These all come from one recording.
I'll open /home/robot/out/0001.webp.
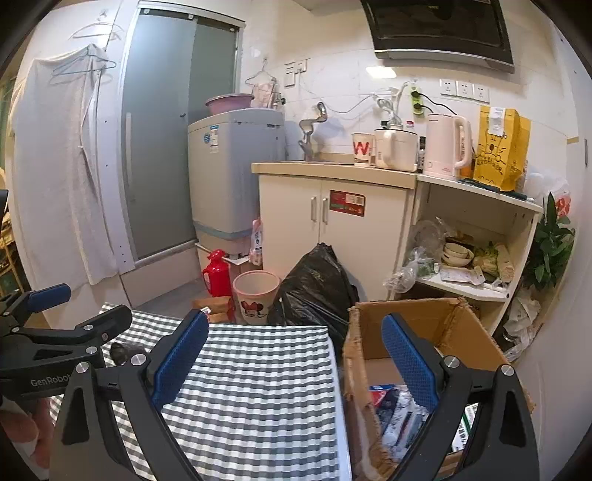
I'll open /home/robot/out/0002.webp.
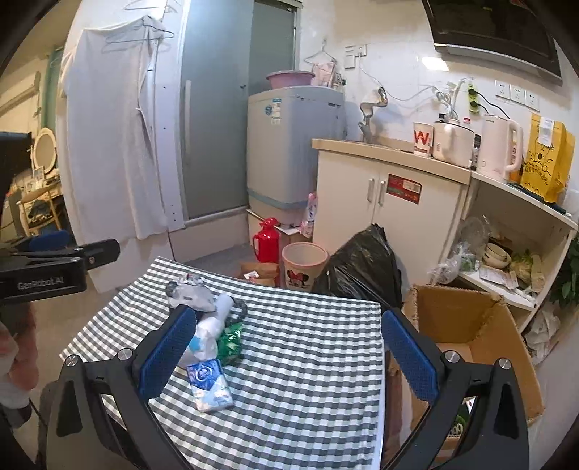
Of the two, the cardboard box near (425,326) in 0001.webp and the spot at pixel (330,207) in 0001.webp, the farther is the spot at pixel (330,207) in 0001.webp.
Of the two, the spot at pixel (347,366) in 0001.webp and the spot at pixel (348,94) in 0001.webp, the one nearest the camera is the spot at pixel (347,366) in 0001.webp.
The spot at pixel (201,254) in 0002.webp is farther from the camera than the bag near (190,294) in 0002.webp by 118.0cm.
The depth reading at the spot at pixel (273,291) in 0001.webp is 106.7cm.
